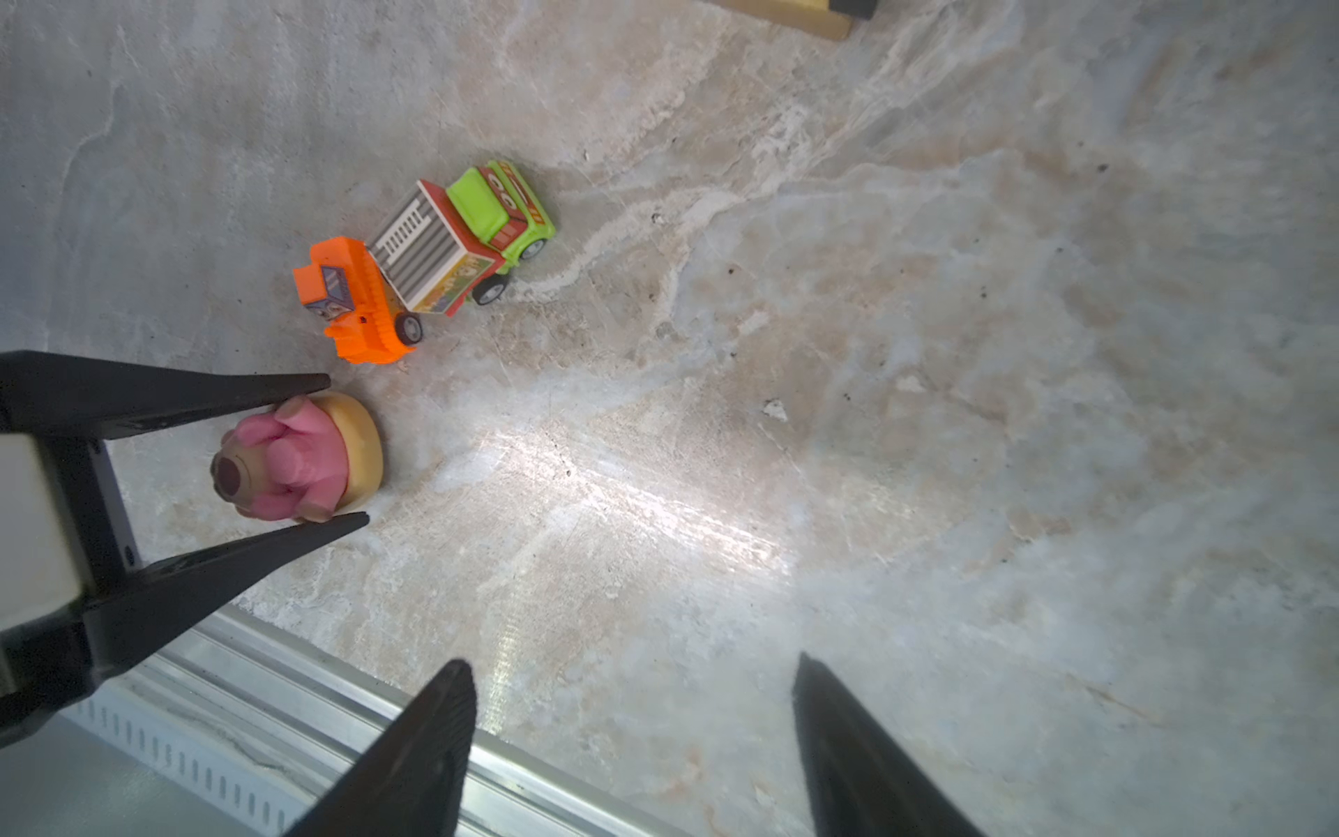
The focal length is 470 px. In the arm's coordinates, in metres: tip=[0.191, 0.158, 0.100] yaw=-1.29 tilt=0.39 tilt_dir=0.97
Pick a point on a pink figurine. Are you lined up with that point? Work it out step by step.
Pink figurine: at (290, 457)
Where the gripper would land: (689, 516)
Gap right in the picture ~ -0.142 m
Gap up in the picture ~ 0.024 m
Picture right, in the arm's axes = (cos(yaw), sin(yaw)) = (cos(-1.29), sin(-1.29)) = (0.277, -0.961)
Picture up, in the arm's axes = (-sin(yaw), cos(yaw)) = (0.961, 0.277)
Move = gap right * picture right + gap up * picture up = -0.142 * (0.277, -0.961) + 0.024 * (0.961, 0.277) = (-0.016, 0.143) m
Target = tip + move = (0.191, 0.158) + (-0.016, 0.143) = (0.175, 0.301) m
Distance to move = sqrt((-0.016)**2 + 0.143**2) = 0.144 m
Lined up (within 0.02 m)? 0.144 >= 0.02, so no
